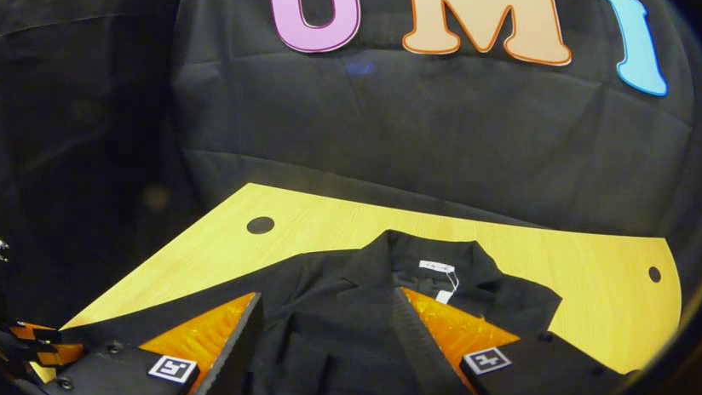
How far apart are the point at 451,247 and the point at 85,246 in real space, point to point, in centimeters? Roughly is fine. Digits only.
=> 100
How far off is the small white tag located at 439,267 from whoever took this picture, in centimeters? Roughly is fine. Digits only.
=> 39
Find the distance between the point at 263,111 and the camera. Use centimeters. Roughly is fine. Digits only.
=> 75
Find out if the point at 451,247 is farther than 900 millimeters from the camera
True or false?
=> false
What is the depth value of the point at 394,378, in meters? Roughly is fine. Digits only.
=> 0.23
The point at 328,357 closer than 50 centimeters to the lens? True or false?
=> true
